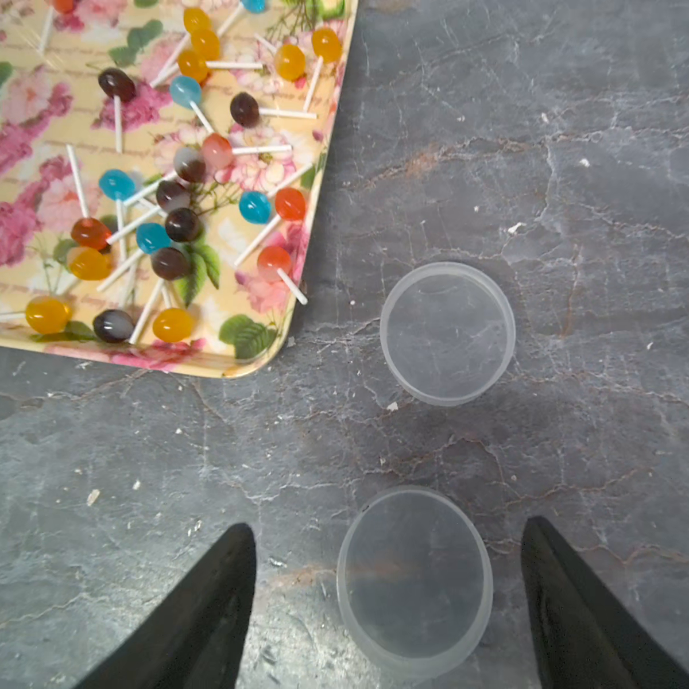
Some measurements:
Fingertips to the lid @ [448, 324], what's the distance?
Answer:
9.2 cm.
